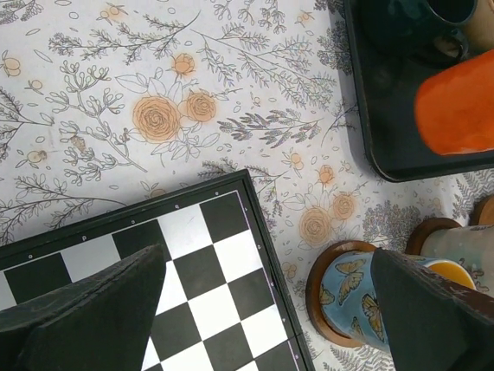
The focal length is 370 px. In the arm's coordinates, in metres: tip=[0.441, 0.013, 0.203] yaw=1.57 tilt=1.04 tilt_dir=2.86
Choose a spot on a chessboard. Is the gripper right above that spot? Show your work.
Chessboard: at (227, 364)
Going straight down, the gripper lands at: (182, 255)
Offset right in the picture: about 0.041 m
Offset up in the picture: about -0.091 m
Picture right, in the arm's axes = (cos(yaw), sin(yaw)) = (cos(1.57), sin(1.57)) = (0.001, 1.000)
Picture up, in the arm's axes = (-sin(yaw), cos(yaw)) = (-1.000, 0.001)
Move = offset right * picture right + offset up * picture up = 0.041 * (0.001, 1.000) + (-0.091) * (-1.000, 0.001) = (0.091, 0.041) m
Target = tip + move = (0.441, 0.013) + (0.091, 0.041) = (0.532, 0.054) m
Distance to move = sqrt(0.091^2 + 0.041^2) = 0.100 m
Lined up (within 0.02 m)? 0.100 >= 0.02, so no
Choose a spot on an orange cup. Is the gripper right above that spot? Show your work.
Orange cup: at (479, 101)
Going straight down, the gripper lands at: (182, 255)
Offset right in the picture: about 0.222 m
Offset up in the picture: about 0.128 m
Picture right, in the arm's axes = (cos(yaw), sin(yaw)) = (cos(1.57), sin(1.57)) = (0.001, 1.000)
Picture up, in the arm's axes = (-sin(yaw), cos(yaw)) = (-1.000, 0.001)
Move = offset right * picture right + offset up * picture up = 0.222 * (0.001, 1.000) + 0.128 * (-1.000, 0.001) = (-0.128, 0.222) m
Target = tip + move = (0.441, 0.013) + (-0.128, 0.222) = (0.313, 0.235) m
Distance to move = sqrt((-0.128)^2 + 0.222^2) = 0.256 m
Lined up (within 0.02 m)? 0.256 >= 0.02, so no
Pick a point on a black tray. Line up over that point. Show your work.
Black tray: at (390, 77)
Going straight down, the gripper lands at: (182, 255)
Offset right in the picture: about 0.238 m
Offset up in the picture: about 0.205 m
Picture right, in the arm's axes = (cos(yaw), sin(yaw)) = (cos(1.57), sin(1.57)) = (0.001, 1.000)
Picture up, in the arm's axes = (-sin(yaw), cos(yaw)) = (-1.000, 0.001)
Move = offset right * picture right + offset up * picture up = 0.238 * (0.001, 1.000) + 0.205 * (-1.000, 0.001) = (-0.205, 0.238) m
Target = tip + move = (0.441, 0.013) + (-0.205, 0.238) = (0.236, 0.251) m
Distance to move = sqrt((-0.205)^2 + 0.238^2) = 0.314 m
Already lined up (within 0.02 m)? 0.314 >= 0.02, so no
